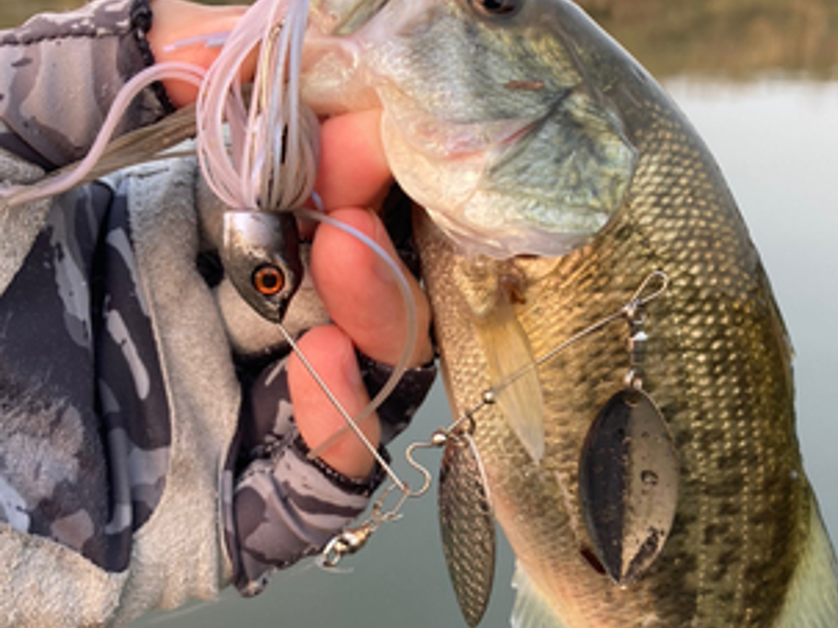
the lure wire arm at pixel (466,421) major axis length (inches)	3.7
